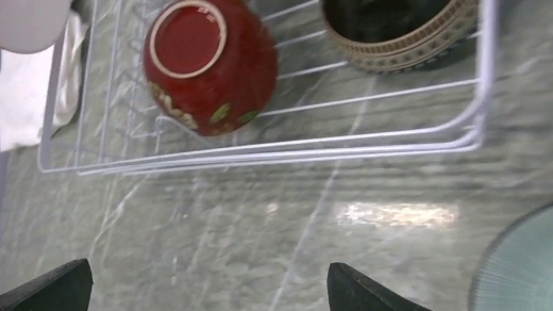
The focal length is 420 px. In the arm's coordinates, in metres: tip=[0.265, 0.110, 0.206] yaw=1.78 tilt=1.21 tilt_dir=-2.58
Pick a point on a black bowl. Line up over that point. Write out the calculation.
Black bowl: pixel (395, 17)
Going straight down, the gripper lands at: (404, 285)
Gap right in the picture ≈ 0.033 m (as if seen from straight overhead; perspective puts the point's pixel left of the landing spot)
Gap up in the picture ≈ 0.155 m
Picture right, in the arm's axes = (cos(yaw), sin(yaw)) = (cos(1.78), sin(1.78)) = (-0.208, 0.978)
Picture up, in the arm's axes = (-sin(yaw), cos(yaw)) = (-0.978, -0.208)
Move = gap right × picture right + gap up × picture up = 0.033 × (-0.208, 0.978) + 0.155 × (-0.978, -0.208) = (-0.158, 0.000) m
Target = tip + move = (0.265, 0.110) + (-0.158, 0.000) = (0.107, 0.110) m
Length of the move = √((-0.158)² + 0.000²) = 0.158 m
Lined up before moving (within 0.02 m)? 0.158 ≥ 0.02, so no
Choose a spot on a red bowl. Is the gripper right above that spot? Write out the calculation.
Red bowl: pixel (210, 54)
Going straight down, the gripper lands at: (404, 285)
Gap right in the picture ≈ -0.085 m
Gap up in the picture ≈ 0.163 m
Picture right, in the arm's axes = (cos(yaw), sin(yaw)) = (cos(1.78), sin(1.78)) = (-0.208, 0.978)
Picture up, in the arm's axes = (-sin(yaw), cos(yaw)) = (-0.978, -0.208)
Move = gap right × picture right + gap up × picture up = -0.085 × (-0.208, 0.978) + 0.163 × (-0.978, -0.208) = (-0.142, -0.117) m
Target = tip + move = (0.265, 0.110) + (-0.142, -0.117) = (0.123, -0.007) m
Length of the move = √((-0.142)² + (-0.117)²) = 0.184 m
Lined up (within 0.02 m)? 0.184 ≥ 0.02, so no
